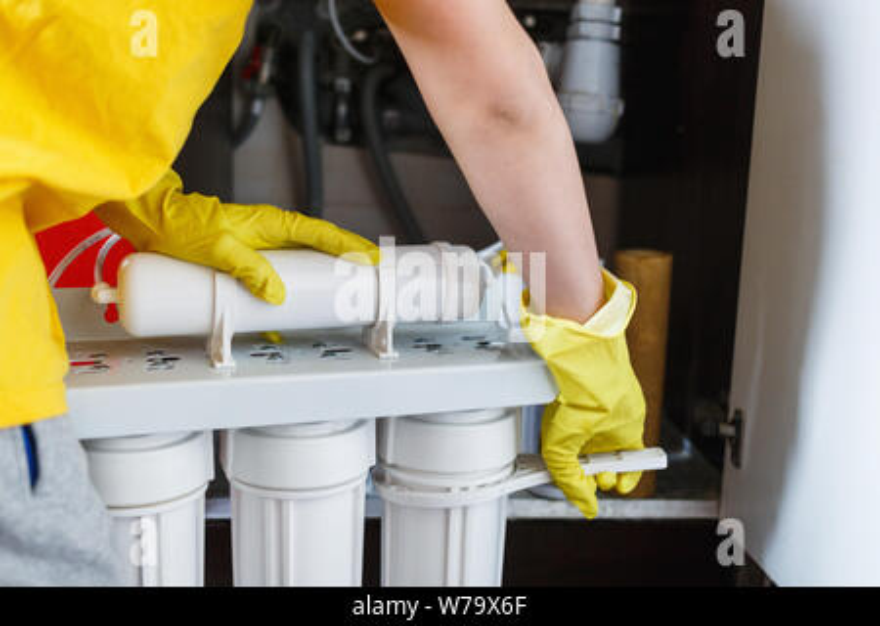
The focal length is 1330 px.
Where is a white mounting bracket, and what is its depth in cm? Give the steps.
Pixel: (221, 323)
Endpoints: (221, 368), (223, 272)
Apparent size = √((223 - 221)² + (368 - 272)²) = 96 px
Real size ≈ 7.0 cm
Depth = focal length × real size / apparent size = 1330 × 7.0 / 96 = 97.0 cm
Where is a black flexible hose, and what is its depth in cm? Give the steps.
Pixel: (309, 124)
Endpoints: (306, 30), (315, 216)
Apparent size = √((315 - 306)² + (216 - 30)²) = 186 px
Real size ≈ 22.2 cm
Depth = focal length × real size / apparent size = 1330 × 22.2 / 186 = 158.7 cm
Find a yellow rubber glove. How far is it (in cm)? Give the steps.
Pixel: (225, 233)
Endpoints: (96, 212), (378, 259)
Apparent size = √((378 - 96)² + (259 - 212)²) = 286 px
Real size ≈ 20.9 cm
Depth = focal length × real size / apparent size = 1330 × 20.9 / 286 = 97.2 cm
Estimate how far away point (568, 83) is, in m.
1.448
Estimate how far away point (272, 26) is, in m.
1.582
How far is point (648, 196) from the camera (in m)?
1.567
